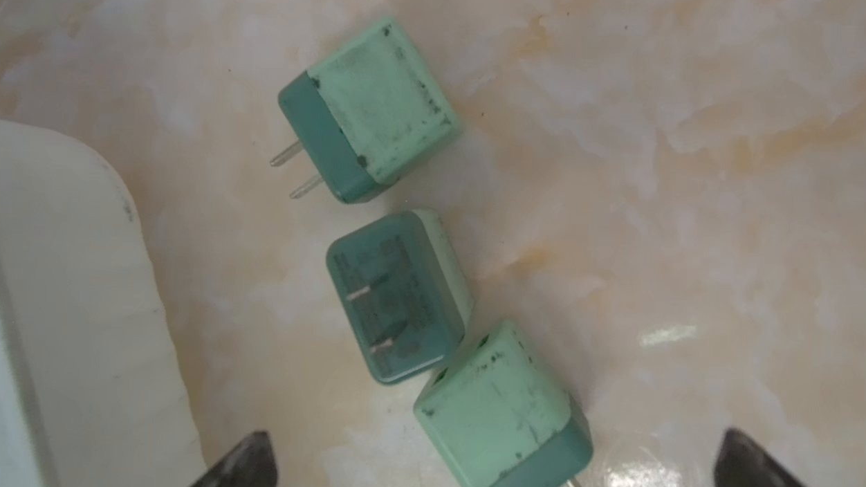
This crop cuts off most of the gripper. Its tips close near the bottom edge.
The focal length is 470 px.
Distance between end-effector fingertips and the green plug @ column 401, row 286?
Options: 0.054 m | 0.081 m
0.054 m

